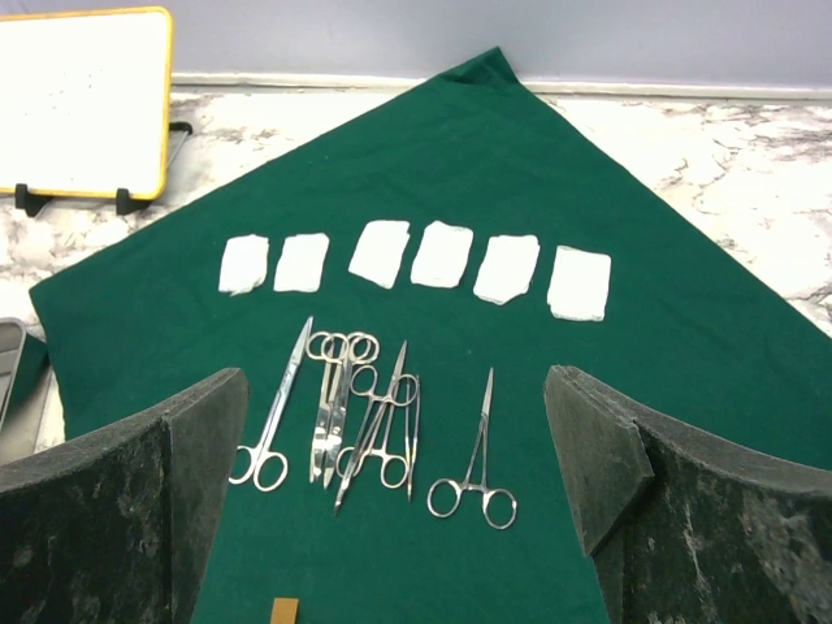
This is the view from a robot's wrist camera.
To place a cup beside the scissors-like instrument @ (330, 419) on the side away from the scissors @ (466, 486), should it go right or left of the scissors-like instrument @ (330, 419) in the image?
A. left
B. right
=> A. left
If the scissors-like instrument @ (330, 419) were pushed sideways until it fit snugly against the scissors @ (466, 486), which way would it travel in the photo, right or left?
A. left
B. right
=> B. right
